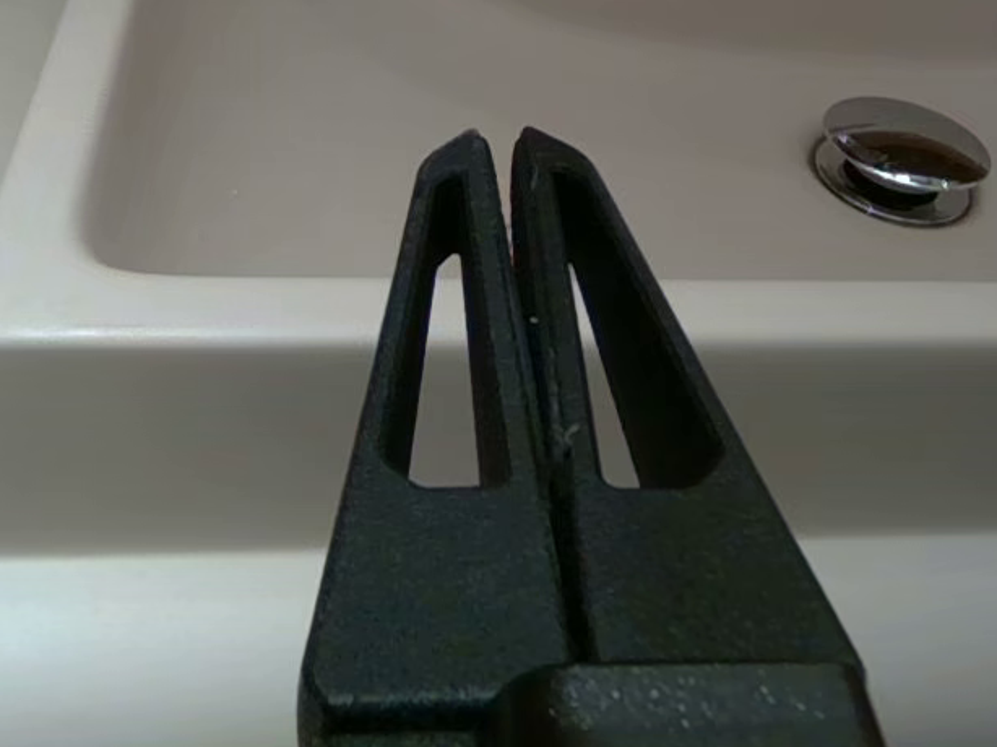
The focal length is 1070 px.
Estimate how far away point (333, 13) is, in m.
0.400
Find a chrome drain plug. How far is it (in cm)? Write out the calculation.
Pixel: (900, 163)
Edges: (824, 137), (977, 188)
Size in the image = √((977 - 824)² + (188 - 137)²) = 161 px
Physical size ≈ 5.8 cm
Distance = focal length × physical size / size in the image = 1070 × 5.8 / 161 = 38.5 cm
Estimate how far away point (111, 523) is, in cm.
18.9
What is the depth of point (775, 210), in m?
0.406
